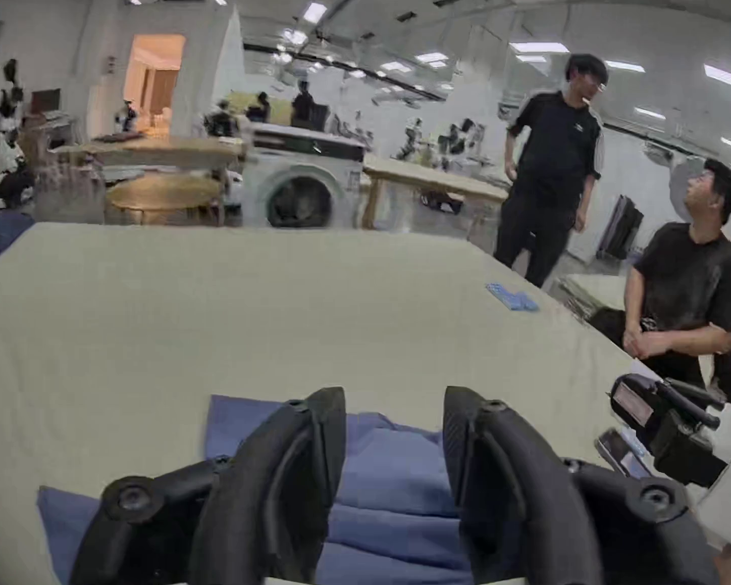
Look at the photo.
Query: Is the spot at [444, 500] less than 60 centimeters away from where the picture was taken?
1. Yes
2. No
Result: 1
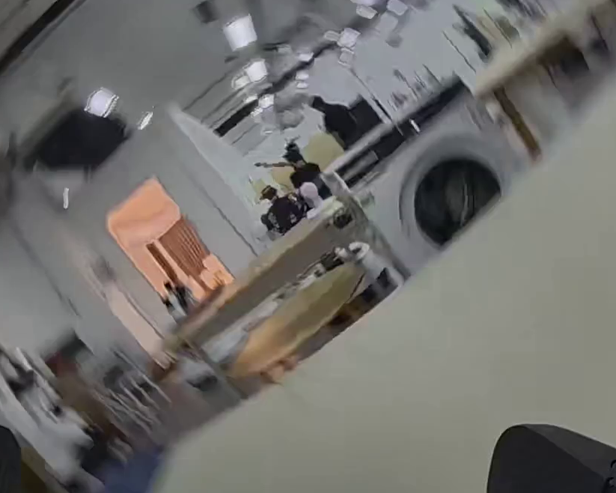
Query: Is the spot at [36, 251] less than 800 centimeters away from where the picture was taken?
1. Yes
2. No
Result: 1
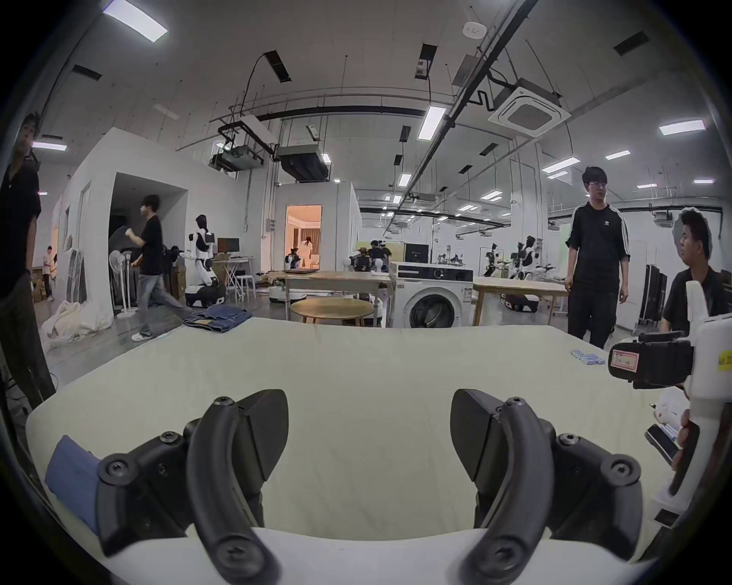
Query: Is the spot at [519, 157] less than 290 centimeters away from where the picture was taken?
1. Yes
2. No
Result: 2
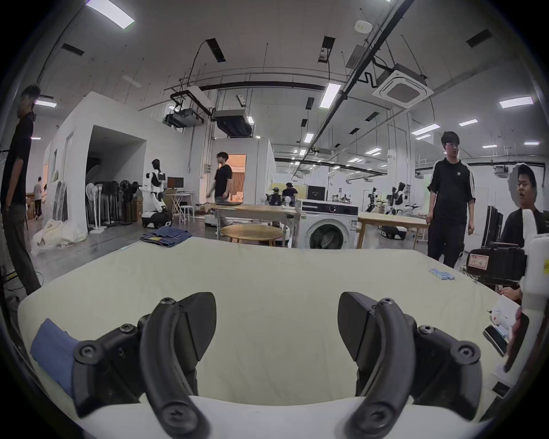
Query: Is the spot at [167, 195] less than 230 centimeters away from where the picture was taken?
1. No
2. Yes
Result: 1
